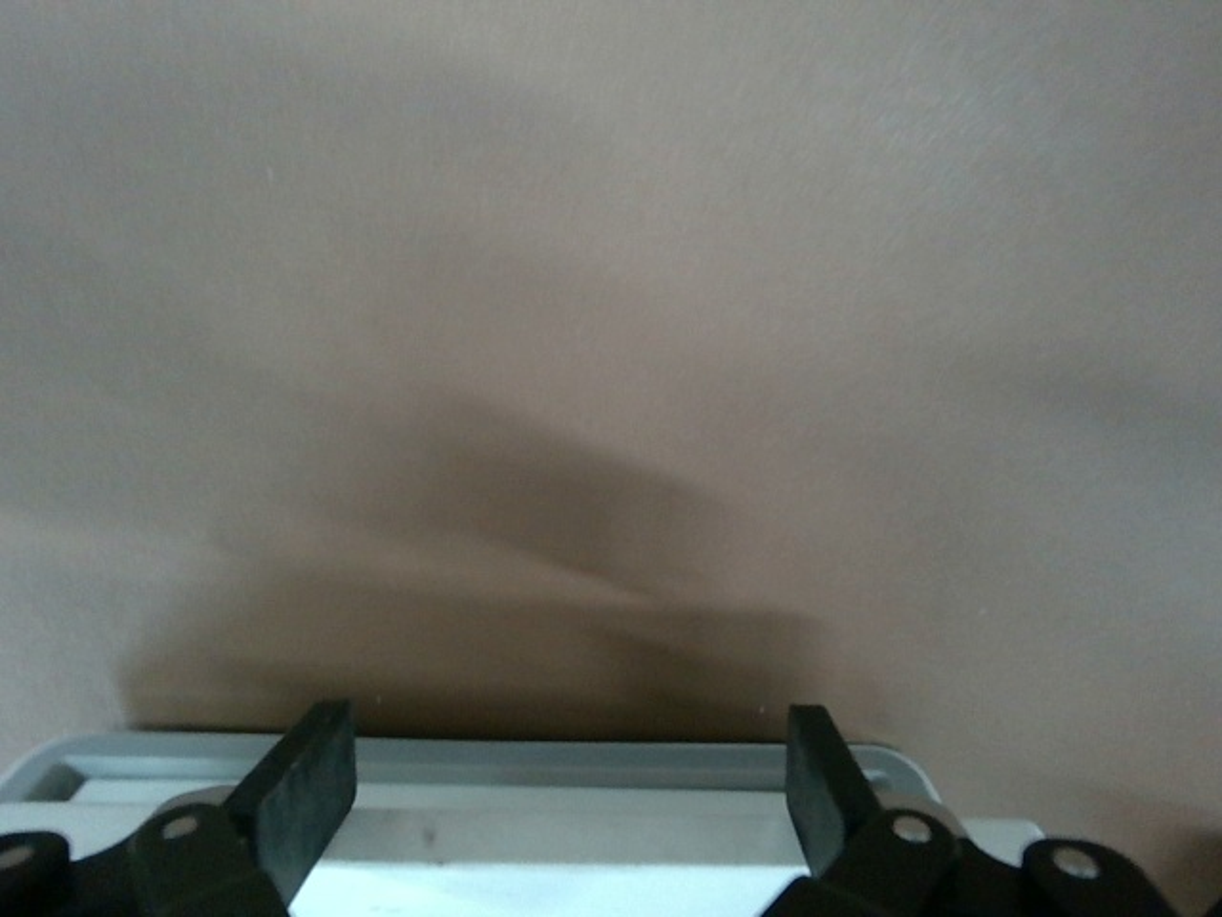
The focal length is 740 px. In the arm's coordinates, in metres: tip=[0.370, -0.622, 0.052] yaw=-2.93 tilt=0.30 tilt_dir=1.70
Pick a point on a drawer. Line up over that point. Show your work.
Drawer: at (573, 841)
Going straight down, the gripper lands at: (587, 597)
Error right in the picture ≈ 0.000 m
Error up in the picture ≈ -0.035 m
Picture right, in the arm's axes = (cos(yaw), sin(yaw)) = (cos(-2.93), sin(-2.93)) = (-0.978, -0.210)
Picture up, in the arm's axes = (-sin(yaw), cos(yaw)) = (0.210, -0.978)
Move = error right · picture right + error up · picture up = 0.000 · (-0.978, -0.210) + (-0.035) · (0.210, -0.978) = (-0.007, 0.034) m
Target = tip + move = (0.370, -0.622) + (-0.007, 0.034) = (0.363, -0.588) m
Distance to move = √((-0.007)² + 0.034²) = 0.035 m
Lined up before the move (within 0.02 m)? 0.035 ≥ 0.02, so no
